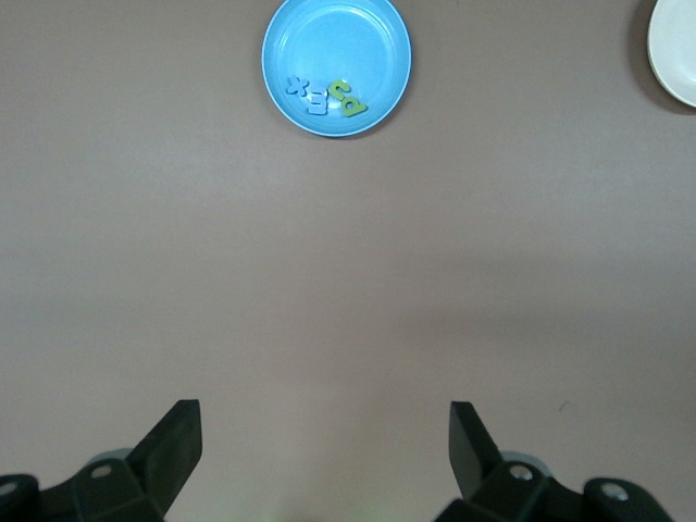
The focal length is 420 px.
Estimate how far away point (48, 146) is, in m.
0.615
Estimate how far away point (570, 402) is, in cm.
64.0
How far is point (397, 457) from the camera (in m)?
0.664
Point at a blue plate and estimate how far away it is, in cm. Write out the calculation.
Pixel: (337, 54)
Opposite edges: (262, 68), (410, 68)
Apparent span = 410 - 262 = 148 px
True span ≈ 19.8 cm
Distance from the camera = focal length * true span / apparent span = 420 * 19.8 / 148 = 56.2 cm
